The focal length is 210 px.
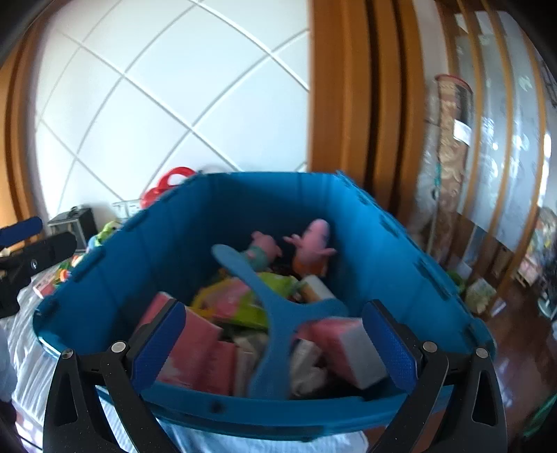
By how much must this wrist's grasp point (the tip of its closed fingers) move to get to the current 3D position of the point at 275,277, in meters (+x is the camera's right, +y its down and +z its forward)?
(0.001, 0.036, 0.258)

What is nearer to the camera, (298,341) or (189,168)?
(298,341)

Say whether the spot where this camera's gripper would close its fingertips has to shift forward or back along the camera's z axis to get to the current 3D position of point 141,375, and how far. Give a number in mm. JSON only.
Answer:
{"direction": "back", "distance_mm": 72}

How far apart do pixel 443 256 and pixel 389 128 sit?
76.2cm

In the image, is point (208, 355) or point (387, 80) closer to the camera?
point (208, 355)

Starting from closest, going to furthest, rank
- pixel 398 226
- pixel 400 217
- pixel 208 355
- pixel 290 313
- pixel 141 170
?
1. pixel 208 355
2. pixel 398 226
3. pixel 290 313
4. pixel 141 170
5. pixel 400 217

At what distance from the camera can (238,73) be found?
600mm

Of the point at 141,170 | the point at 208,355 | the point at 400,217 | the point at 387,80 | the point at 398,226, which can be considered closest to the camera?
the point at 208,355

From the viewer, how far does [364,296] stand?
317 millimetres

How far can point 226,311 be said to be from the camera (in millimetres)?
296

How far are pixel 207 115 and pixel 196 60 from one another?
238mm

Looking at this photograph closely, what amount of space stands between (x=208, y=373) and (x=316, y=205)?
49.3cm

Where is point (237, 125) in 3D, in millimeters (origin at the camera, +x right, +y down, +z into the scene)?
(-133, -408, 699)

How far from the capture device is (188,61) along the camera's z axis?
1.779ft

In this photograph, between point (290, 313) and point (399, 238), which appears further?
point (290, 313)

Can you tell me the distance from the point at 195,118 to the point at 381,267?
0.753 metres

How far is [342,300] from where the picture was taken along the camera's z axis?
40.7 cm

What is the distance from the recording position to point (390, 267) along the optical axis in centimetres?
25.0

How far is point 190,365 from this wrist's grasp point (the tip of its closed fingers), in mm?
152

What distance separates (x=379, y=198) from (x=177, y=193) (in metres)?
0.712

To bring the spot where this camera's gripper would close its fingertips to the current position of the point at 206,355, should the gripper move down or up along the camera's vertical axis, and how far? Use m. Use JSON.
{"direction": "down", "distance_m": 0.098}

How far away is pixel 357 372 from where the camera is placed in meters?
0.201

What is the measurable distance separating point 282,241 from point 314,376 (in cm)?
43.4

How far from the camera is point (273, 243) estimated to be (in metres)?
0.583

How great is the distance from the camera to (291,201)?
1.927 feet

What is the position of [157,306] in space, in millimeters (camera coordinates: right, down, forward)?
(-132, 77, 209)

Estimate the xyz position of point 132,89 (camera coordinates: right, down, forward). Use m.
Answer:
(-0.547, -0.574, 0.542)
